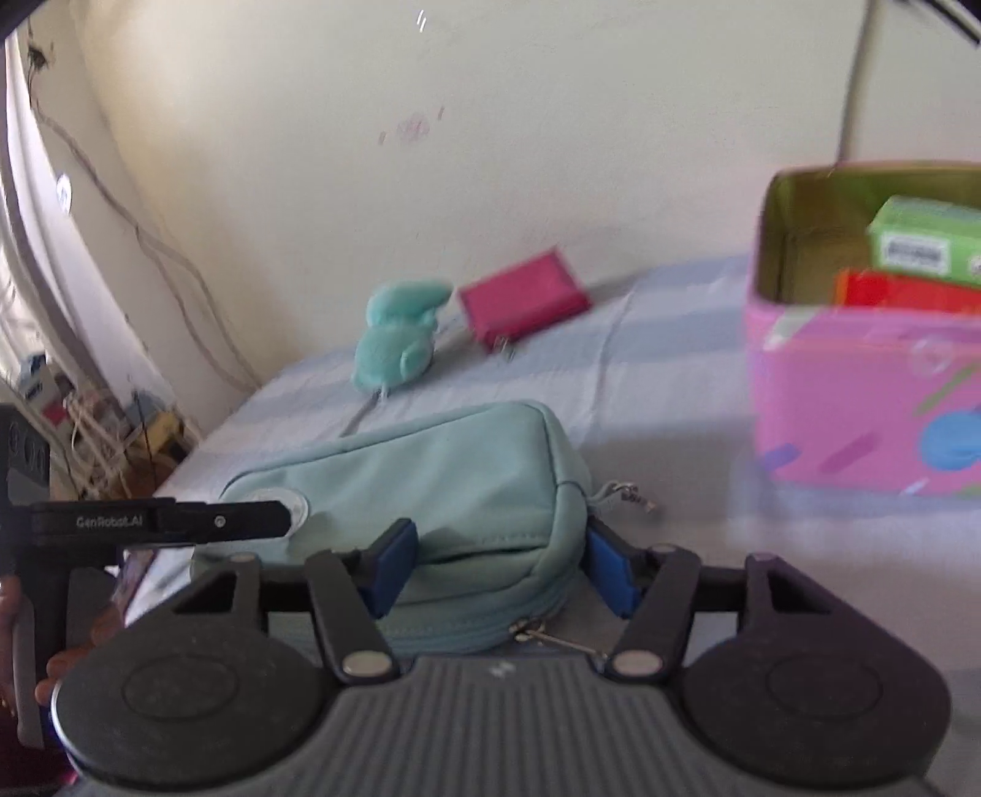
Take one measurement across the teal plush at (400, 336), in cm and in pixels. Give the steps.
Real size ≈ 6.0 cm
Opposite edges: (365, 325), (434, 347)
Size in the image = √((434 - 365)² + (347 - 325)²) = 72 px
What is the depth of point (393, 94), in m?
0.367
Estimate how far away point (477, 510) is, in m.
0.140
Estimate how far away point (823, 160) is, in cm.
26.7
